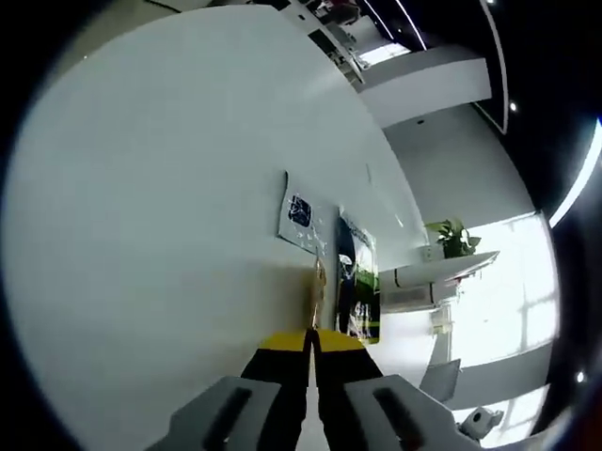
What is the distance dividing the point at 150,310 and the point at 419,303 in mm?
275

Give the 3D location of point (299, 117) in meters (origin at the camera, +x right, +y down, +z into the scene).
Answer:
(-0.013, -0.150, 0.216)

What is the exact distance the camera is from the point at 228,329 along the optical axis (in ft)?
0.317

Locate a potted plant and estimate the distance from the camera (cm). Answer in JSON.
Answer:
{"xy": [454, 237], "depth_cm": 88.6}

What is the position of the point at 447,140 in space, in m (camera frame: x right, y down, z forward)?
(2.102, -1.486, 2.229)

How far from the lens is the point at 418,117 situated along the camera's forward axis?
261.5cm

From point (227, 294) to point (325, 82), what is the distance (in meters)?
0.485

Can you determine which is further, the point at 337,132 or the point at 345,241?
the point at 337,132

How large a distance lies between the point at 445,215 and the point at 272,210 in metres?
2.647

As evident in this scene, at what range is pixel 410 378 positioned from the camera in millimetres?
416

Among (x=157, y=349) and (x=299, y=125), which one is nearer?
(x=157, y=349)

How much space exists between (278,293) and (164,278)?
7.8 centimetres

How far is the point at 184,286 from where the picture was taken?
0.084m

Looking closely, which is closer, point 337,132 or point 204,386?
point 204,386

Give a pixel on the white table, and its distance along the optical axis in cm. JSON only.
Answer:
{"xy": [159, 189], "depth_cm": 8.1}

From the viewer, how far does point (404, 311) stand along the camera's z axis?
0.838 feet

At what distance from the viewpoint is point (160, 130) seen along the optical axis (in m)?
0.081

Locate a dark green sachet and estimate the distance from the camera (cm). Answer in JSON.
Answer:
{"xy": [357, 278], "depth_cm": 21.7}

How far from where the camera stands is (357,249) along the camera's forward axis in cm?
23.5

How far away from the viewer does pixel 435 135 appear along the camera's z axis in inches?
93.30
